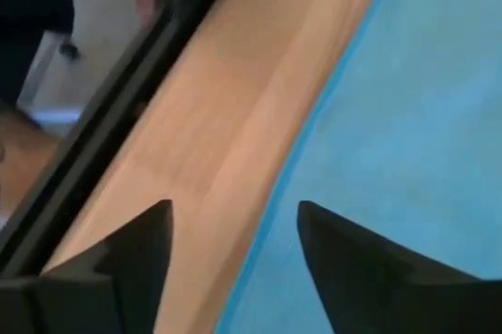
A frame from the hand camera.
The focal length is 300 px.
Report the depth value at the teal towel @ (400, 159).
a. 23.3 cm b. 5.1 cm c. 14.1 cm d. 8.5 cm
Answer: c
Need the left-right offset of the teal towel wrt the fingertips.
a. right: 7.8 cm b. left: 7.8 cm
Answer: a
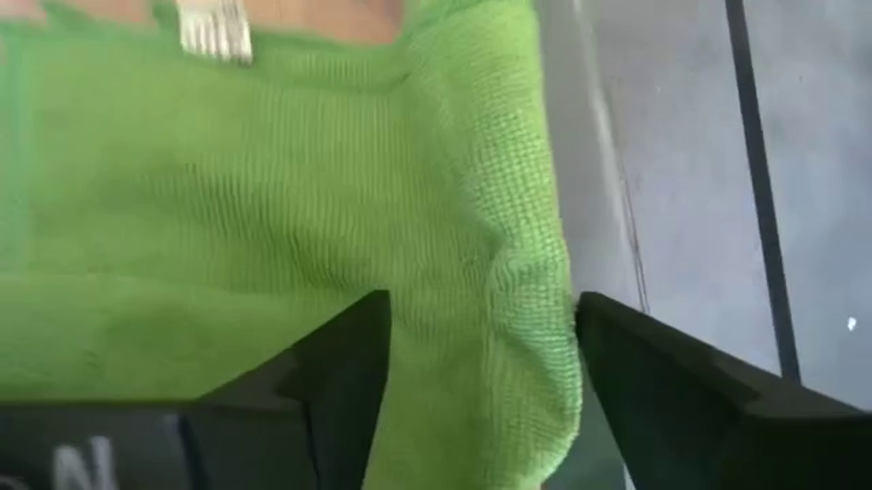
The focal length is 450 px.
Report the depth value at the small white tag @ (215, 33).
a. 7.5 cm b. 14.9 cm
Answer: b
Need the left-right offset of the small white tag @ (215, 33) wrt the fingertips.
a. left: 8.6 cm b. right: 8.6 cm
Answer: a
